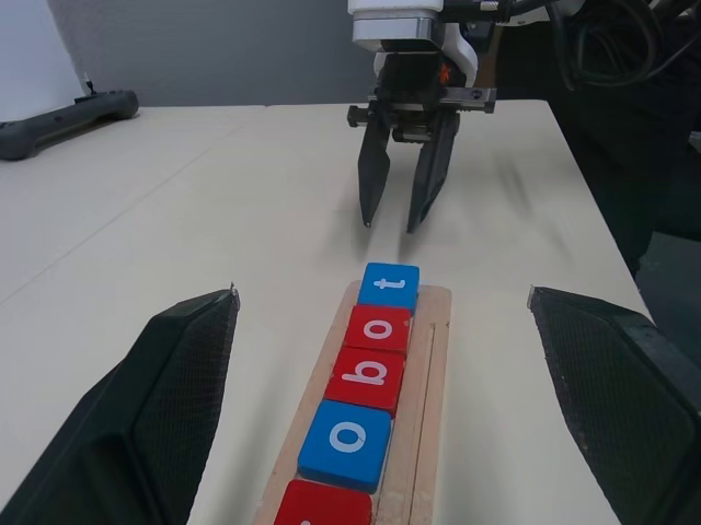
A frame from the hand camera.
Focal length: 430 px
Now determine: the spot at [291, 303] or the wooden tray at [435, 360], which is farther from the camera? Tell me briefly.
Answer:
The spot at [291, 303], by depth.
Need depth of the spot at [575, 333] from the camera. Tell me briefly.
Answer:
About 8.3cm from the camera.
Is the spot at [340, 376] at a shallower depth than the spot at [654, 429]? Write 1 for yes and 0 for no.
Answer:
0
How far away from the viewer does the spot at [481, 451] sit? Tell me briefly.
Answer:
16.4cm.
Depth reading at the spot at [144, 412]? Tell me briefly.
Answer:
Estimated at 6.0cm.
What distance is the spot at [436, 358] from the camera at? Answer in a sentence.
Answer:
I'd say 16.5cm.
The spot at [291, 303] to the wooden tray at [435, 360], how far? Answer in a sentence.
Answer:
They're about 10.5cm apart.
